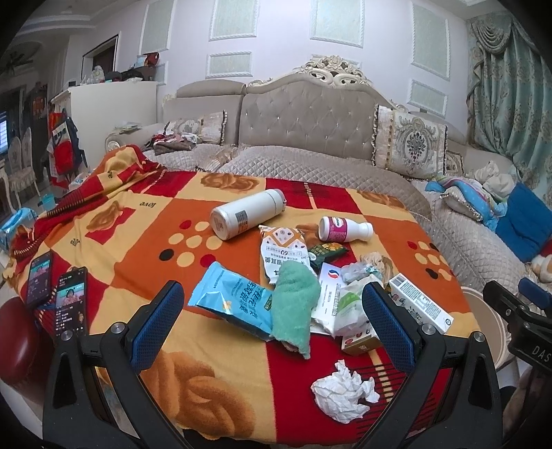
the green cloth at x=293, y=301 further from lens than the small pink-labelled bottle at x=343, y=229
No.
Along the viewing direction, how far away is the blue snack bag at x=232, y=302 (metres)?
0.21 metres.
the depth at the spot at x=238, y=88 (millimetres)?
1591 millimetres.
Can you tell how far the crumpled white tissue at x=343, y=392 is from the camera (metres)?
0.15 metres.
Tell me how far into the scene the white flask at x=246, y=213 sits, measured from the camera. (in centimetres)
40 centimetres.
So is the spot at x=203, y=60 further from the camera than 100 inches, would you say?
No.
